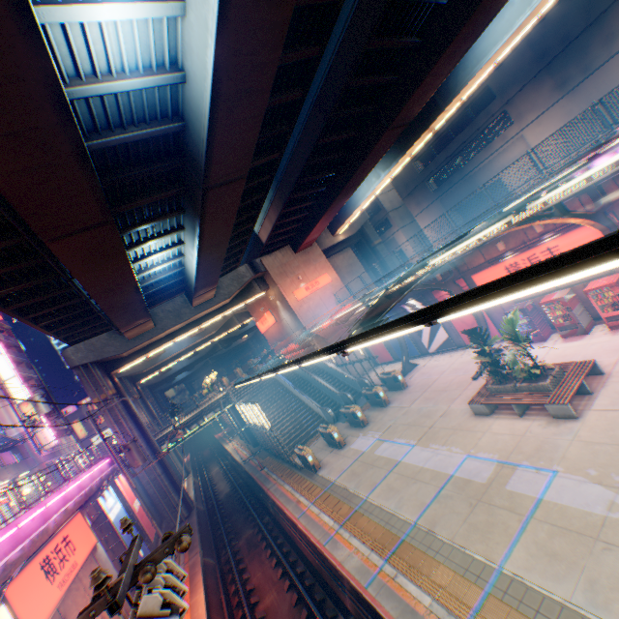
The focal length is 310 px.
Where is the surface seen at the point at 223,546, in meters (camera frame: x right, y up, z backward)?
(-5.13, -14.24, -18.56)

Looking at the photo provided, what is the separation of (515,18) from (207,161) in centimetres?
1687

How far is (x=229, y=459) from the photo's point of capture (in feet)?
123

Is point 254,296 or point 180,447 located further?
point 180,447

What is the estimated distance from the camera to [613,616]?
17.9ft

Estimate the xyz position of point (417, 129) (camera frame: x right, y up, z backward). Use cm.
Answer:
(743, 1243, -2133)

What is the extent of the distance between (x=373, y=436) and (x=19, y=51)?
18.6 m

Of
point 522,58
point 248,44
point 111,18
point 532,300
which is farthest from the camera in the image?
point 522,58

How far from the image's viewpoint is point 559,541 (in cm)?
703

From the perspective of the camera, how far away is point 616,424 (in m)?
8.92

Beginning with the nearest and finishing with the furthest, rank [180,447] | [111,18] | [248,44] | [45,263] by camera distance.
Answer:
[111,18]
[248,44]
[45,263]
[180,447]

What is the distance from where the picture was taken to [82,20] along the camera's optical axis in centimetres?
646

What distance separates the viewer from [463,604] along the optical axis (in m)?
7.02

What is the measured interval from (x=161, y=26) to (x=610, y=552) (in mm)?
15603

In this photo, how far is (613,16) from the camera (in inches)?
890

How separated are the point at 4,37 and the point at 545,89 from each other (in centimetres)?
3711

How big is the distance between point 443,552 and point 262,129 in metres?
16.6

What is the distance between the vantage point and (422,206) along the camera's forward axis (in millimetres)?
42062

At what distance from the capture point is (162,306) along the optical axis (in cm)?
2592

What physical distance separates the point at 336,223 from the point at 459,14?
20792 millimetres

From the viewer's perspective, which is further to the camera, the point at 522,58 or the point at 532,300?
the point at 522,58

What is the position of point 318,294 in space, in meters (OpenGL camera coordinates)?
(0.93, 1.51, -31.17)

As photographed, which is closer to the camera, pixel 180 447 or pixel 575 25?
pixel 575 25
